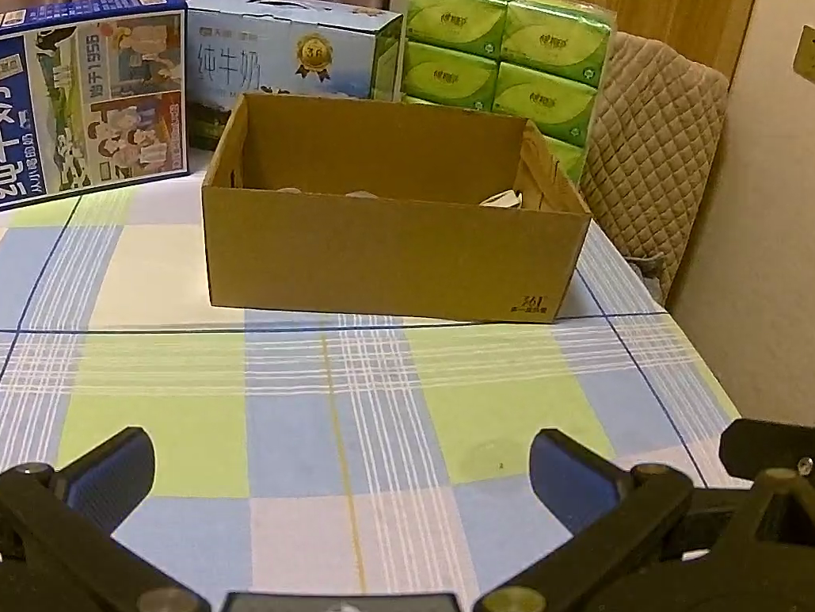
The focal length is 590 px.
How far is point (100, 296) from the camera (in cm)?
53.5
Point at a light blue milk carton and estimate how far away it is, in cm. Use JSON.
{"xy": [291, 50], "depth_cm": 64.7}
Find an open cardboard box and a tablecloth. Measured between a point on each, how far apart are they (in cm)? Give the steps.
Open cardboard box: pixel (397, 256), depth ≈ 49.9 cm
Tablecloth: pixel (326, 407), depth ≈ 45.9 cm
Difference in the image plane ≈ 13.4 cm
Depth difference = 49.9 − 45.9 = 4.0 cm
Straight-line distance = √(difference in the image plane² + depth difference²) = √(13.4² + 4.0²) = 14.0 cm
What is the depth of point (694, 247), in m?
1.07
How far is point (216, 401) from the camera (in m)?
0.45
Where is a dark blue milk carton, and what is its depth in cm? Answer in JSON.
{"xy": [73, 105], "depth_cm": 59.1}
